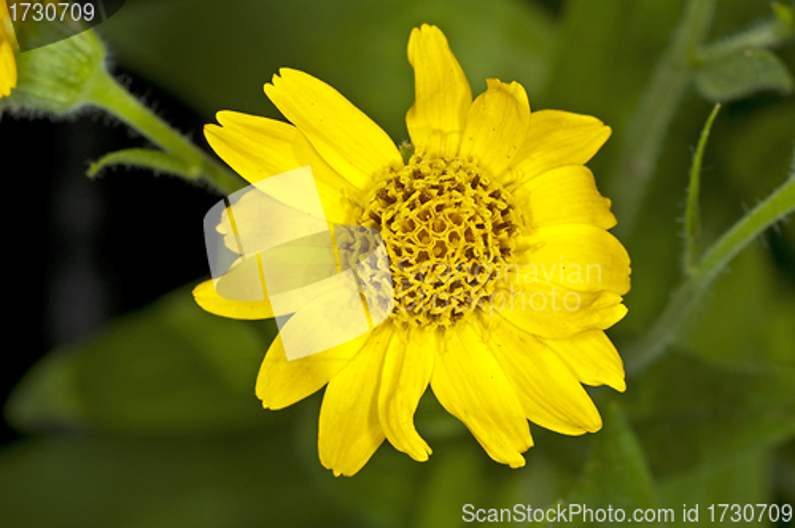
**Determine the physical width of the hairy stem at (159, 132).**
0.003 metres

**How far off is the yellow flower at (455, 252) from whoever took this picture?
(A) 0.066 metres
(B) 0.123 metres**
B

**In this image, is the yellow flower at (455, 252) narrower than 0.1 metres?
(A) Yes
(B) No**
A

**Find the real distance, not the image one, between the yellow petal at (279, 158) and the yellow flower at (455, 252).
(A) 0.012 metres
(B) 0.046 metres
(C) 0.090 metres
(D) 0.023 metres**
D

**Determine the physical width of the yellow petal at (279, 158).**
0.007 metres

